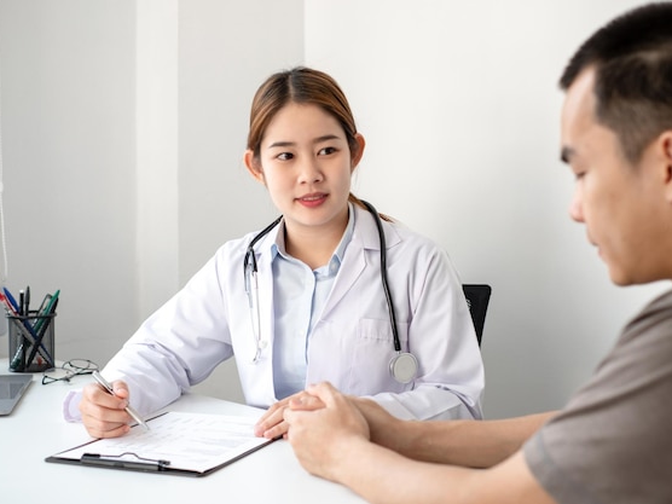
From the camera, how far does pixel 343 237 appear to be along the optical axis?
1.64 metres

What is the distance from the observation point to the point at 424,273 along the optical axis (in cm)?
154

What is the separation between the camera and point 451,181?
2214 mm

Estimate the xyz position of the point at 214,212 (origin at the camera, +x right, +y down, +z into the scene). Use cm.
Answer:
(-43, -14, 262)

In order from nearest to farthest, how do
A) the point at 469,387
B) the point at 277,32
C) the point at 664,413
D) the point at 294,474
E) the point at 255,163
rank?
1. the point at 664,413
2. the point at 294,474
3. the point at 469,387
4. the point at 255,163
5. the point at 277,32

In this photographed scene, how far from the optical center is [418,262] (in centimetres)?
157

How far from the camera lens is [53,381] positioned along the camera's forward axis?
1704mm

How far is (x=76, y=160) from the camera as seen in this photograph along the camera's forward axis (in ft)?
7.71

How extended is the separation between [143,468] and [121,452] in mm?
91

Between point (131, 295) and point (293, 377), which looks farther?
point (131, 295)

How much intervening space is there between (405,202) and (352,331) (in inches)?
37.8

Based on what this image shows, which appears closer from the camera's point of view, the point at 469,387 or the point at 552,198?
the point at 469,387

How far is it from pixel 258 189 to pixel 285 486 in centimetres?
191

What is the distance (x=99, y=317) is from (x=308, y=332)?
3.79ft

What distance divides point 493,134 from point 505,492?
1501 mm

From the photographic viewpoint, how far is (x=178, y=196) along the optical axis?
8.13 feet

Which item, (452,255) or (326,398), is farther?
(452,255)

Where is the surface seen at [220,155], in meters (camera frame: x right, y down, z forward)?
(-0.41, -0.35, 2.63)

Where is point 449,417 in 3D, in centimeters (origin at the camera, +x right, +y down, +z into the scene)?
(21, 30, 134)

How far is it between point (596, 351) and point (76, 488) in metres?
1.32

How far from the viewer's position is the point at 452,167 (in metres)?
2.20

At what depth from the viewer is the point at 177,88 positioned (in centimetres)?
246

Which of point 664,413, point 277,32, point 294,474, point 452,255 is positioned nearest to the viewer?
point 664,413
